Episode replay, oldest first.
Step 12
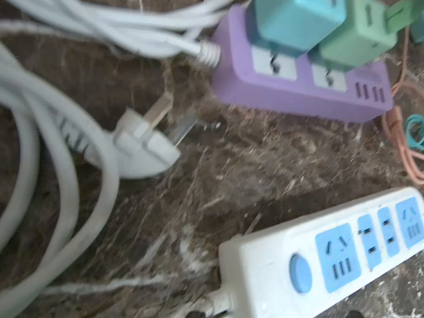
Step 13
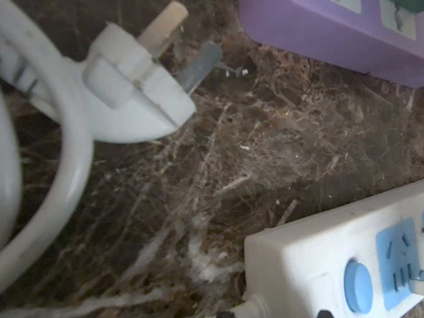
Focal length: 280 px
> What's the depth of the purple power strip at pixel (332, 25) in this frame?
Roughly 11.6 centimetres
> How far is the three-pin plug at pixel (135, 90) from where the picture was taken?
Roughly 8.2 centimetres
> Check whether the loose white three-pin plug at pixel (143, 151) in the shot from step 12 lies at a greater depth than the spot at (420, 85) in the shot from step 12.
No
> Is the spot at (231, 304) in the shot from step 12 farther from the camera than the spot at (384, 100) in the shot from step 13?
No
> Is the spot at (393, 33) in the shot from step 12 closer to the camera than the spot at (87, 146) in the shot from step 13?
No
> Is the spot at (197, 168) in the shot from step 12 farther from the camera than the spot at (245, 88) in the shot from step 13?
Yes
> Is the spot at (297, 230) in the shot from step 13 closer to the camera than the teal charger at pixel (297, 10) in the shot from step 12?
Yes
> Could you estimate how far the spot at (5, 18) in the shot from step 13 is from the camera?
Roughly 7.2 centimetres
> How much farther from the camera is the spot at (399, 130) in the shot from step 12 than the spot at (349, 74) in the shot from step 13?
7.9 centimetres
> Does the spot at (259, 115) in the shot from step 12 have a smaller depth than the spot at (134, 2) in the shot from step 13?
No
